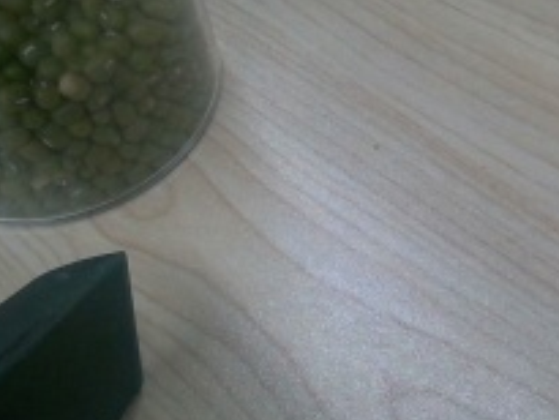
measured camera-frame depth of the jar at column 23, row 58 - 87 millimeters
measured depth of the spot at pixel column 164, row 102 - 103 millimeters
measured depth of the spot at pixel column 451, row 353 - 89 millimeters
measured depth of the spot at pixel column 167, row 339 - 97 millimeters
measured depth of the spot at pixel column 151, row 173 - 109 millimeters
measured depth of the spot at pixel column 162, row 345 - 97 millimeters
